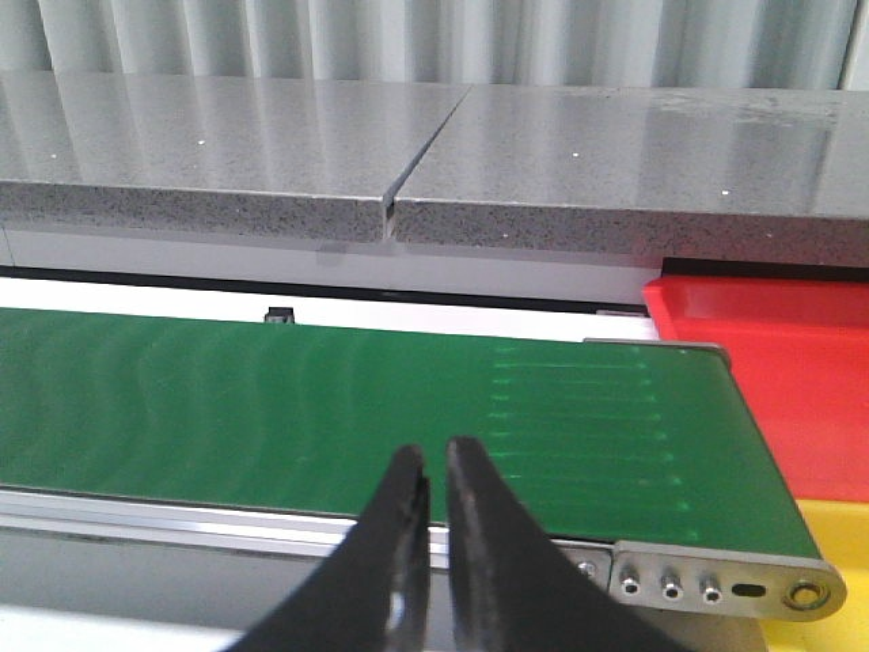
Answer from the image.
Query: Lateral shift needed to align the end effector with the yellow tray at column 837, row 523 (cm)? Number only. Use signs: + is right.
Result: 18.9
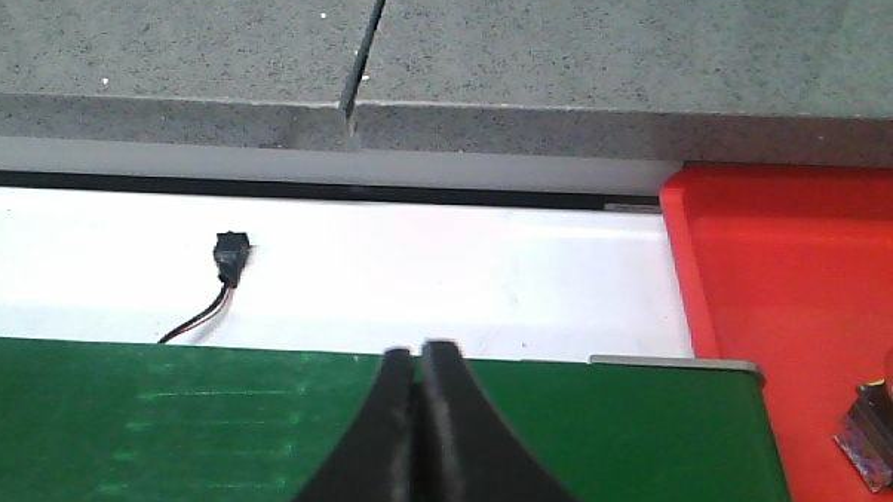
Query: Lateral shift needed to align the end effector with the red tray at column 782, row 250 (cm)? Number only. Use signs: + is right.
Result: 23.7
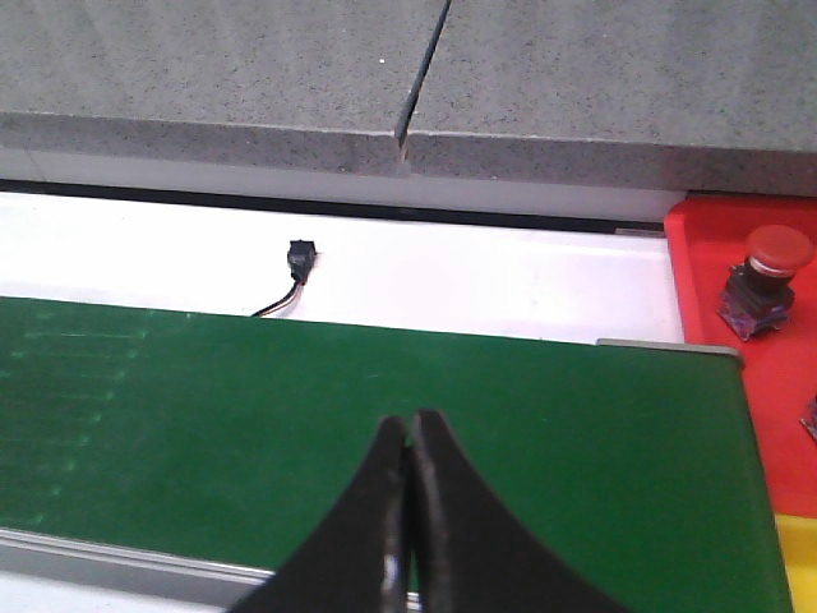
Query: Lateral shift needed to align the end effector with the red cap (cm)? Number only. Count right as positive.
Result: 22.7
